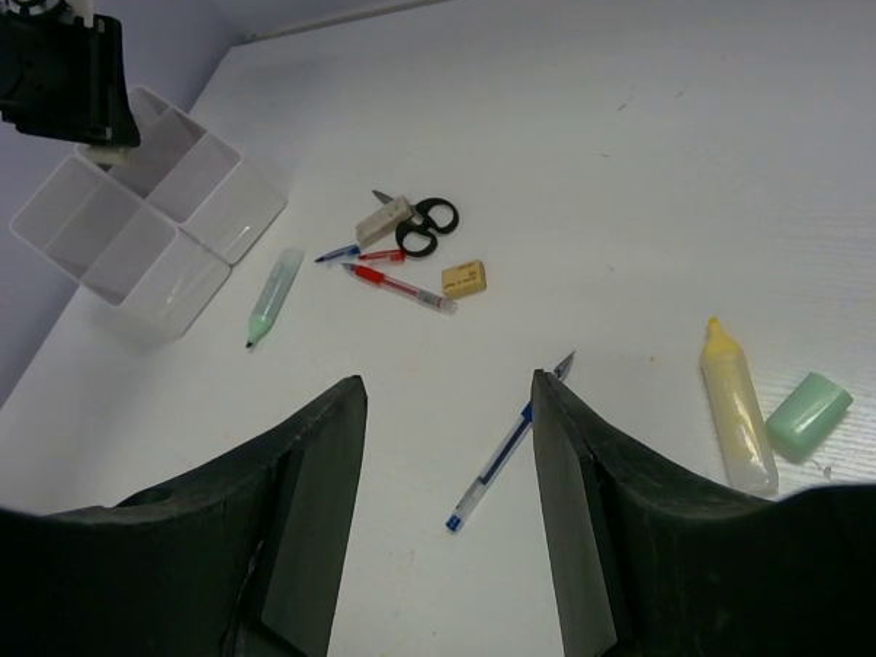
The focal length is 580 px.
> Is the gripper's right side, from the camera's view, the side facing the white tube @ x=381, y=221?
No
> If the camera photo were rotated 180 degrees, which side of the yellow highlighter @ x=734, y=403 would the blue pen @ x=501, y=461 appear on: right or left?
Right
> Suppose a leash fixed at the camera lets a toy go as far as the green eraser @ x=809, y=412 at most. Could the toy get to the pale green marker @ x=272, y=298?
No
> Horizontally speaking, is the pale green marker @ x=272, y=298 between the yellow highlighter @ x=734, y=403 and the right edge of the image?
No
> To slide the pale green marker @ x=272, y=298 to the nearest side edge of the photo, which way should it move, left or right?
Left
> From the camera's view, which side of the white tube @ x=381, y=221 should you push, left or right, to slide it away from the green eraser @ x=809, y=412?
Right
